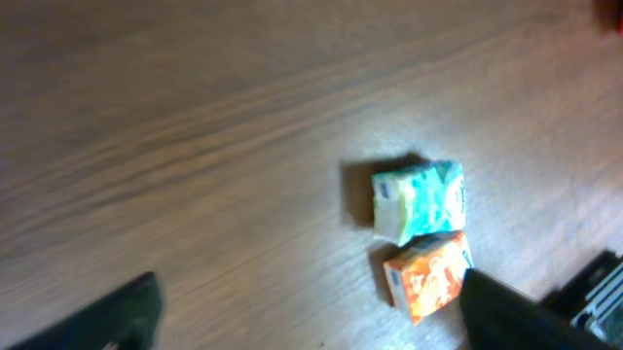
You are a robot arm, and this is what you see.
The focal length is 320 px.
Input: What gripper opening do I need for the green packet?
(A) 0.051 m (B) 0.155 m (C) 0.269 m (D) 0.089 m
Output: (A) 0.051 m
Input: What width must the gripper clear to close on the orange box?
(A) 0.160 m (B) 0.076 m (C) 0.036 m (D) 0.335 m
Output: (B) 0.076 m
